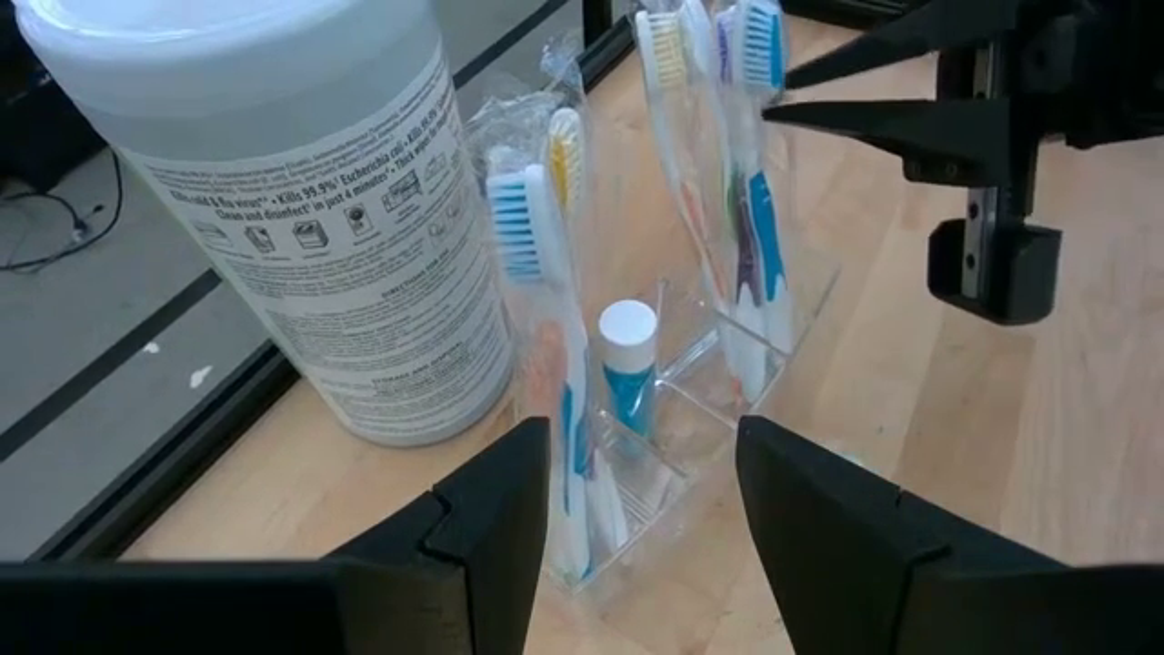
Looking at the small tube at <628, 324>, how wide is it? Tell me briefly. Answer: From the image, the width of the small tube at <628, 324> is estimated at 2.0 centimetres.
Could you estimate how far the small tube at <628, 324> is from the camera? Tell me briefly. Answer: Looking through the camera, the small tube at <628, 324> is about 22.4 centimetres away.
